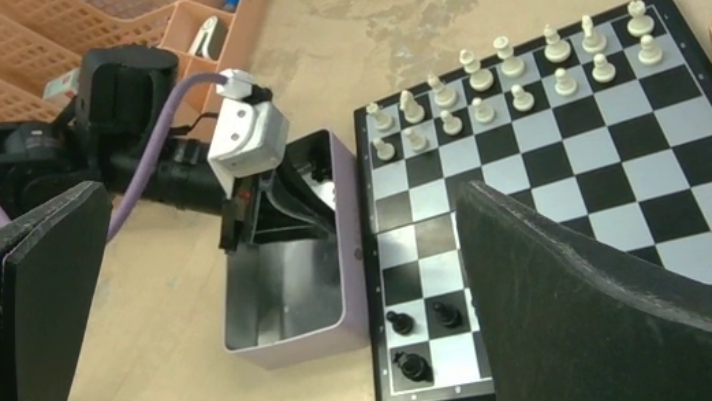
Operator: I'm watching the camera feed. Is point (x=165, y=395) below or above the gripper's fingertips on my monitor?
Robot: Below
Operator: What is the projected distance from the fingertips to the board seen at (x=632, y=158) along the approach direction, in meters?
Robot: About 0.161 meters
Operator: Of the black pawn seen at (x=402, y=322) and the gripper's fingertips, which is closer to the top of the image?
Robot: The gripper's fingertips
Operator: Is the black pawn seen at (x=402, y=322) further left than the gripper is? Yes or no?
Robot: No
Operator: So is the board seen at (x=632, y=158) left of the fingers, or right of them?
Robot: Right
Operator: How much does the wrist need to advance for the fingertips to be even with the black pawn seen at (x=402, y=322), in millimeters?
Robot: About 81 millimeters
